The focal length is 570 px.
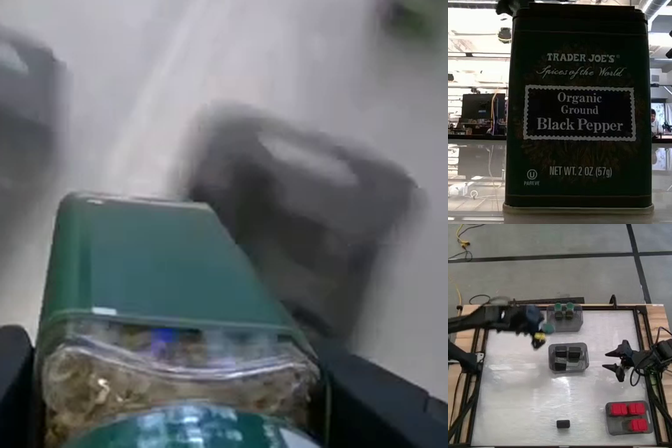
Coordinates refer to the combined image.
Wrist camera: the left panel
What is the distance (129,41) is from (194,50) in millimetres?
55

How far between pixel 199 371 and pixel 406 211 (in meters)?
0.34

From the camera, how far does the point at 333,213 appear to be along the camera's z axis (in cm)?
44.4

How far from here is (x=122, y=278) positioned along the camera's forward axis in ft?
0.30

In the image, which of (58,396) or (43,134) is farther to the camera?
(43,134)

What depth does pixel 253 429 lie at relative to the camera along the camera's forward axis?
2.51 inches

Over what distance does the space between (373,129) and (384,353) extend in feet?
0.59

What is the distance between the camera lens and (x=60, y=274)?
3.71 inches

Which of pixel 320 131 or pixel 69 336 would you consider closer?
pixel 69 336

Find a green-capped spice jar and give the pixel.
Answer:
(174, 357)

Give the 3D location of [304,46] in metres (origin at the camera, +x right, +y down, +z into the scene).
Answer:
(0.064, -0.148, 0.512)

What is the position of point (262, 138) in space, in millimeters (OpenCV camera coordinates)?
(22, -54, 381)

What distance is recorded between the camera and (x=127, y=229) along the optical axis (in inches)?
4.57

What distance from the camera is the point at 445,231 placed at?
0.47m

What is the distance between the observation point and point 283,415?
7.7 cm

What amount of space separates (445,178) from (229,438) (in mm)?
455

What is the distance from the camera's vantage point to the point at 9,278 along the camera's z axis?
39.0cm
